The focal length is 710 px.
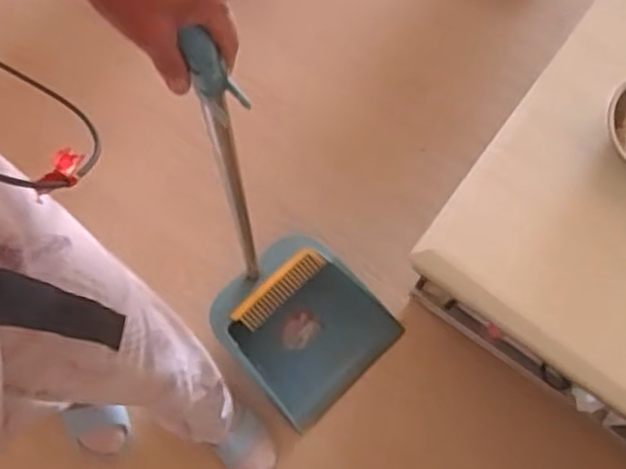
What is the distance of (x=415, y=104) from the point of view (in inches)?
55.32

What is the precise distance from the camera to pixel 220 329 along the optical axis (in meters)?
1.182

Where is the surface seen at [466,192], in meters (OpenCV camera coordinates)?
(0.194, -0.052, 0.879)

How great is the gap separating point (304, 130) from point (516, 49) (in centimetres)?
46.6

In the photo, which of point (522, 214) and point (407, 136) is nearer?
point (522, 214)

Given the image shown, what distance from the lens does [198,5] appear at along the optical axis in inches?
19.41

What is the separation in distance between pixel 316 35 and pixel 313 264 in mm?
509

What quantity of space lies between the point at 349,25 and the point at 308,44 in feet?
0.314

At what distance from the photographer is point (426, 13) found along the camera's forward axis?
58.86 inches

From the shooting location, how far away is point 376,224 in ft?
4.356

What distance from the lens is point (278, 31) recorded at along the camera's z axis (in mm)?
1442

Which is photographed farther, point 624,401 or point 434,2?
point 434,2

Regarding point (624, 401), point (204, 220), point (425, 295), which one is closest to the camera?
point (624, 401)

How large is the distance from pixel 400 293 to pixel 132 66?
634mm

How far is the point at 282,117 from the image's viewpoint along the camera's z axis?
4.549 ft

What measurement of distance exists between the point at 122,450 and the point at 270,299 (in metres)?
0.366

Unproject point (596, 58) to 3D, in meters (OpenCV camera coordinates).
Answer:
(0.373, -0.230, 0.919)

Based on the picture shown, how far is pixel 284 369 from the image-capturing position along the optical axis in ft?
4.107

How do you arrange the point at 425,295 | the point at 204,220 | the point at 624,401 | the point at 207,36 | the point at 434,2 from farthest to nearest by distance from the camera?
the point at 434,2
the point at 204,220
the point at 425,295
the point at 624,401
the point at 207,36

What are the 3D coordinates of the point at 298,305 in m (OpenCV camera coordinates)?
(-0.024, 0.130, 1.282)

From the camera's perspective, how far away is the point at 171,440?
48.13 inches

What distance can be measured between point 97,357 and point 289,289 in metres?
0.559

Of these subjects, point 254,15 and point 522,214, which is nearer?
point 522,214
